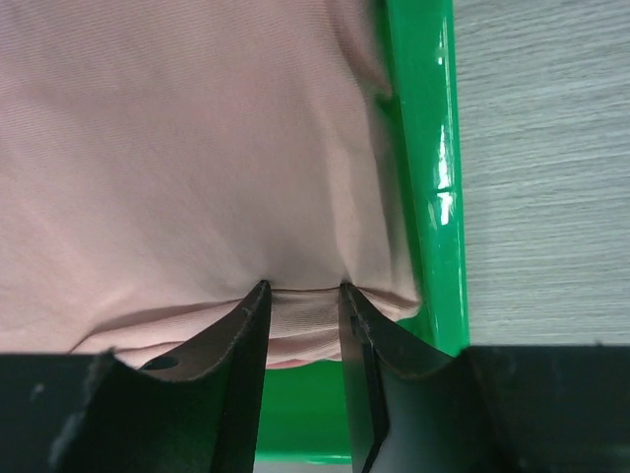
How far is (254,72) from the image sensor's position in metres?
0.117

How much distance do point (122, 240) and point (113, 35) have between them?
74 millimetres

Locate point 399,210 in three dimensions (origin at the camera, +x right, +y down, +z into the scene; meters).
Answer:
(0.029, -0.010, 0.136)

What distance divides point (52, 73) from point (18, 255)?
7.7 cm

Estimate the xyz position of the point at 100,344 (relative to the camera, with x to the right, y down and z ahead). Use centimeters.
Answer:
(-9.9, 4.9, 17.7)

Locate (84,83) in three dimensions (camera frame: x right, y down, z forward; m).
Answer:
(-0.072, -0.048, 0.118)

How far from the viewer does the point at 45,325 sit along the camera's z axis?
0.556ft

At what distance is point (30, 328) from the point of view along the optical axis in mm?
168

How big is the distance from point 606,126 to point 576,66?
26 millimetres

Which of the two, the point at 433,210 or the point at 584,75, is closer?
the point at 433,210

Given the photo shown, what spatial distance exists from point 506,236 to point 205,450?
0.152 metres

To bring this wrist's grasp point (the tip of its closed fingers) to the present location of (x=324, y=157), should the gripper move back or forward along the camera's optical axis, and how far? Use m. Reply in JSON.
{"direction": "back", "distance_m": 0.025}

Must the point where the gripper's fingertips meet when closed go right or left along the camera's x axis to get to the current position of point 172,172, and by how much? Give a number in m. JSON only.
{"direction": "left", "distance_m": 0.047}

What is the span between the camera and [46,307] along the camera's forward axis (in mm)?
165

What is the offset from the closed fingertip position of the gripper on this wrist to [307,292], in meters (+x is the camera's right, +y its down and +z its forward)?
(0.000, 0.004, 0.012)

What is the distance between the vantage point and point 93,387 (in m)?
0.032

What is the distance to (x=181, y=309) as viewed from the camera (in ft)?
0.561

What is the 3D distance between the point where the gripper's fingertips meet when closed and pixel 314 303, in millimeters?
17

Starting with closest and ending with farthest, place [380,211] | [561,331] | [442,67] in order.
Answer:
[442,67]
[380,211]
[561,331]

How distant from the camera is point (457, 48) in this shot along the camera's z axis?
128 mm

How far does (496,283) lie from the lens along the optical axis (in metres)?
0.186

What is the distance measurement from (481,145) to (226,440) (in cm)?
13.3

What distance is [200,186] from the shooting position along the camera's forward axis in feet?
0.453

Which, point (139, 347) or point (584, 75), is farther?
point (139, 347)

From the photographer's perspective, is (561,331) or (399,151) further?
(561,331)

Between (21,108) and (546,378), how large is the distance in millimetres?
155

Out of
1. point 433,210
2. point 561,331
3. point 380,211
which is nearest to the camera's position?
point 433,210
